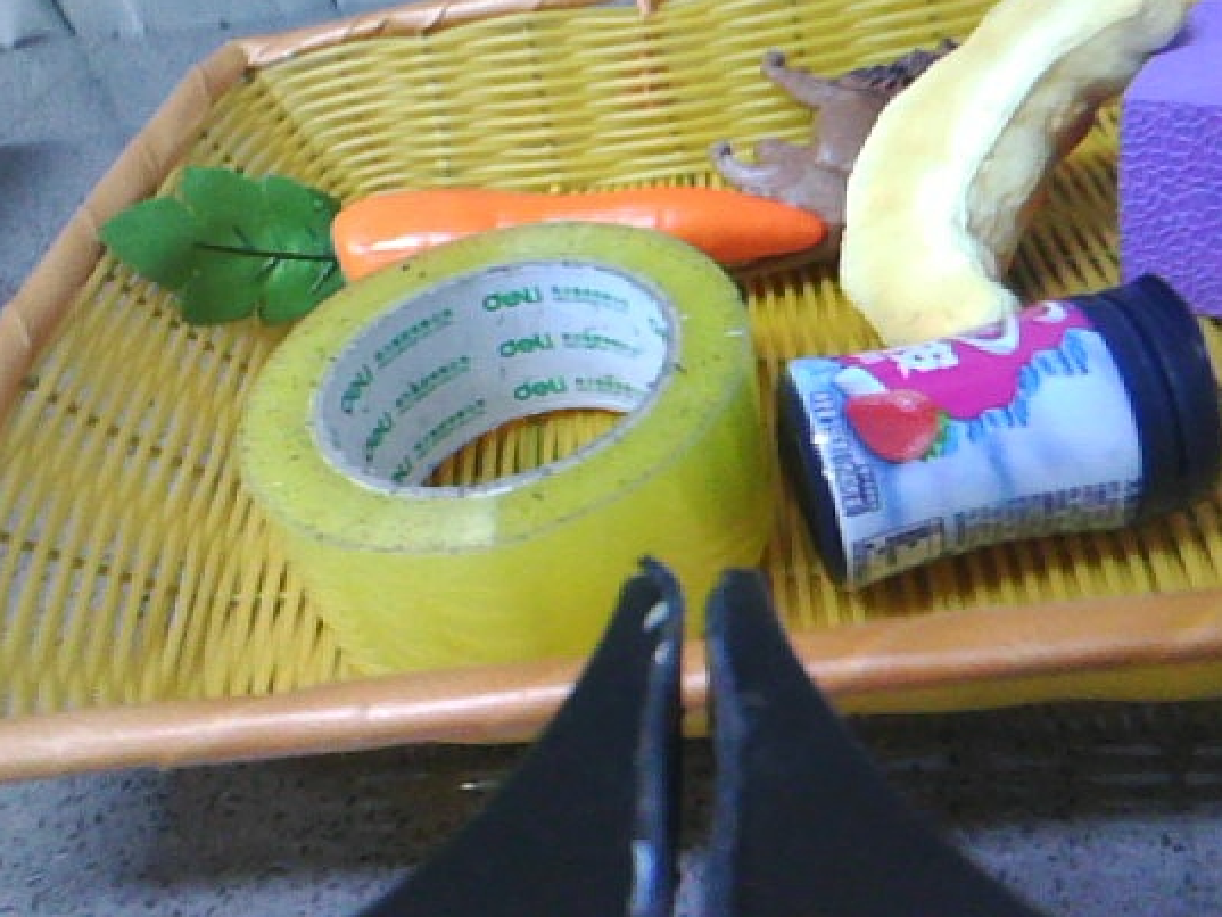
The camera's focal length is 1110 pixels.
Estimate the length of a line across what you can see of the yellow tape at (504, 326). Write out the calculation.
True size ~ 10.3 cm
Opposite edges: (248, 491), (755, 406)
Apparent size = sqrt((755 - 248)**2 + (491 - 406)**2) = 514 px
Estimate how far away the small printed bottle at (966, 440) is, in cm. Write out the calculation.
True size ~ 8.3 cm
Opposite edges: (798, 481), (1216, 381)
Apparent size = sqrt((1216 - 798)**2 + (481 - 381)**2) = 430 px
Distance from the camera = focal length * true size / apparent size = 1110 * 8.3 / 430 = 21.4 cm
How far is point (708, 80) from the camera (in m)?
0.381
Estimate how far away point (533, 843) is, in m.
0.070
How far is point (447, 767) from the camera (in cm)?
23.5
